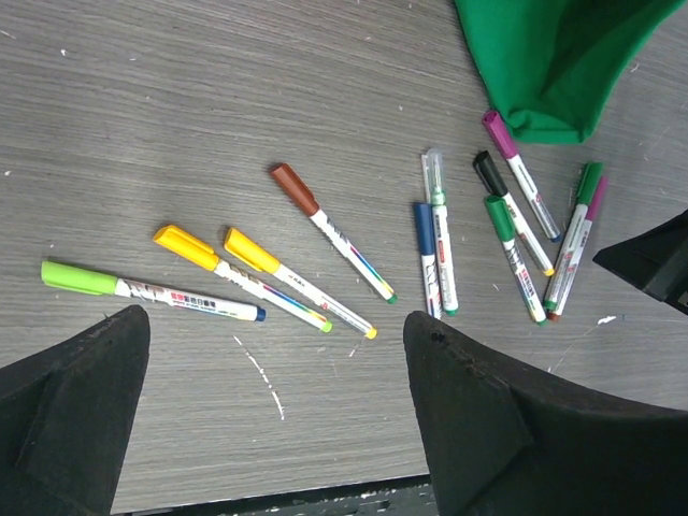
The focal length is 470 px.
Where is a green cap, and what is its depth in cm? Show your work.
Position in the image: (62, 276)
Endpoints: (41, 271), (114, 288)
Apparent span = sqrt((114 - 41)^2 + (288 - 271)^2) = 75 px
True span: about 4.0 cm
Depth = focal length * true span / apparent span = 470 * 4.0 / 75 = 25.1 cm
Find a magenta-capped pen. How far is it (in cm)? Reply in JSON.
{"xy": [492, 123], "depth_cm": 36.2}
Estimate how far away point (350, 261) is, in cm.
34.6
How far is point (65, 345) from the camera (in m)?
0.106
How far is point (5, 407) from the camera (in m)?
0.072
